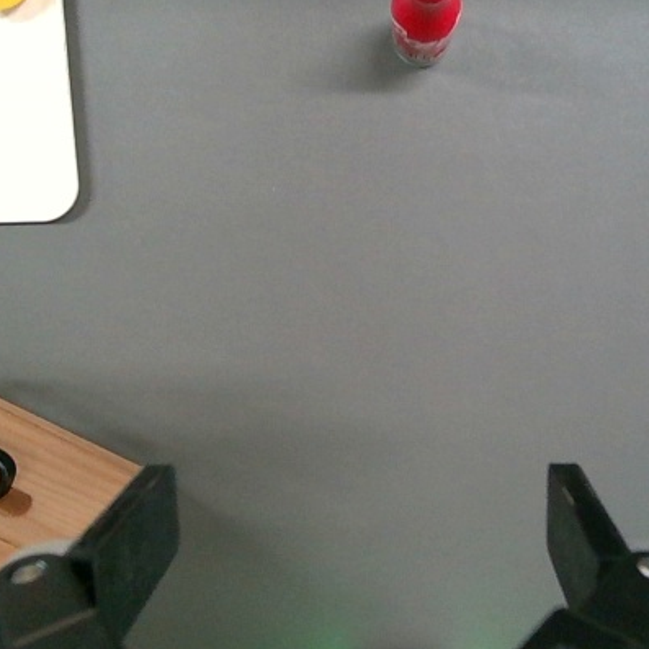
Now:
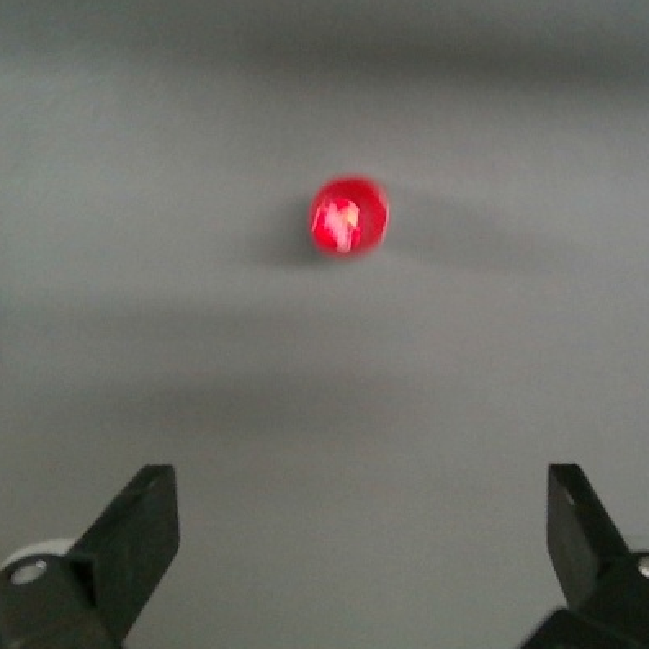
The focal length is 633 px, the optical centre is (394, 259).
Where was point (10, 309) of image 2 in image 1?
[107, 138]
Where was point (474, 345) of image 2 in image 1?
[525, 163]
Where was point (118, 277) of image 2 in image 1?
[205, 105]
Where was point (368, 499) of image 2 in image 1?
[431, 310]
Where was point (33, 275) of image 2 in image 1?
[128, 105]
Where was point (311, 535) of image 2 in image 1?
[379, 345]
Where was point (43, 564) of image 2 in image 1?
on the gripper
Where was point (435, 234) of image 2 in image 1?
[489, 60]
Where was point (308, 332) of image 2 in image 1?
[376, 153]
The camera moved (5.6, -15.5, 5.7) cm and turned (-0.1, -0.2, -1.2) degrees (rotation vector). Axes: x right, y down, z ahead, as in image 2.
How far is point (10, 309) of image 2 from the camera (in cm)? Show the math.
Match in image 1: (107, 138)
Lens distortion: small
With the camera's turn undone = (107, 138) rotated by (0.1, 0.2, 1.2) degrees = (112, 131)
Shift in y = 131 - 309 = -178 px
Pixels from centre = 131 - 259 = -128 px
Depth = (focal length * move down - pixels from centre * move ahead) / shift = (633 * (-15.5) - (-128) * 5.7) / (-178) = (-9811.5 - (-729.6)) / (-178) = -9081.9 / (-178) = 51.0 cm
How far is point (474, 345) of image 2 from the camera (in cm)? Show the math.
Match in image 1: (525, 163)
Lens distortion: small
With the camera's turn undone = (525, 163) rotated by (0.1, 0.2, 1.2) degrees = (529, 165)
Shift in y = 165 - 345 = -180 px
Pixels from centre = 165 - 259 = -94 px
Depth = (focal length * move down - pixels from centre * move ahead) / shift = (633 * (-15.5) - (-94) * 5.7) / (-180) = (-9811.5 - (-535.8)) / (-180) = -9275.7 / (-180) = 51.5 cm
